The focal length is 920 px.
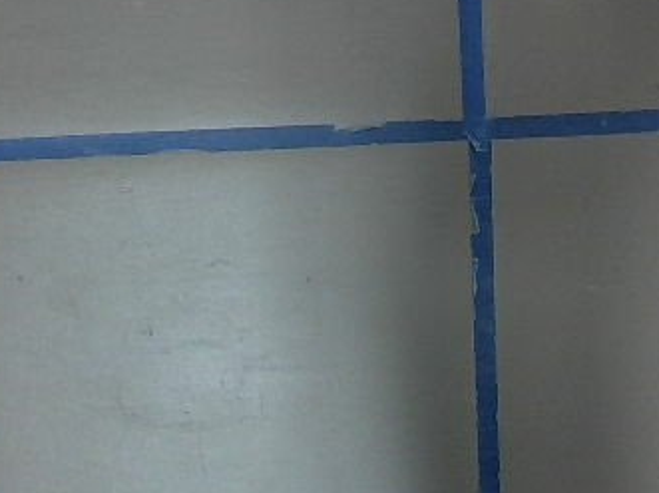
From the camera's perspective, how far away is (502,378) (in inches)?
16.61

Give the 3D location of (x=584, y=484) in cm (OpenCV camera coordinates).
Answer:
(11.8, 11.0, 42.7)

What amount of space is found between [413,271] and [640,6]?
153 mm

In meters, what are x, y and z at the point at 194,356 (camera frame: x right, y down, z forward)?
(-0.062, 0.051, 0.427)

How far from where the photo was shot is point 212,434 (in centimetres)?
43.1

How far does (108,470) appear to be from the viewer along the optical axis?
1.430ft

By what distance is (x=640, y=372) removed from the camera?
0.419 m

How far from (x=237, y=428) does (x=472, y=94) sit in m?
0.187

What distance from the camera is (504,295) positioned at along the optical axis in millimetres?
417

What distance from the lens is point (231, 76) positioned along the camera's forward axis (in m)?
0.409

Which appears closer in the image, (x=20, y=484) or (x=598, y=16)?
(x=598, y=16)

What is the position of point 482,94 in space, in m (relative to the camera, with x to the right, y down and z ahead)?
(0.068, -0.067, 0.405)

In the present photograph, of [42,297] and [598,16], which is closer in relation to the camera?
[598,16]

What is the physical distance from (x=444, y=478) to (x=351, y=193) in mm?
139

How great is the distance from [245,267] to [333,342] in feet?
0.173

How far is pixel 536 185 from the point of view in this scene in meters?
0.410

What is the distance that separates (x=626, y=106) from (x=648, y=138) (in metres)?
0.017

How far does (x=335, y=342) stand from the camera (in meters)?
0.423

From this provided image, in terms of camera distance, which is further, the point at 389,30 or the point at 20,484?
the point at 20,484

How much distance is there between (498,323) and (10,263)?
0.223 m

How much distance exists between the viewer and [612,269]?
16.26 inches
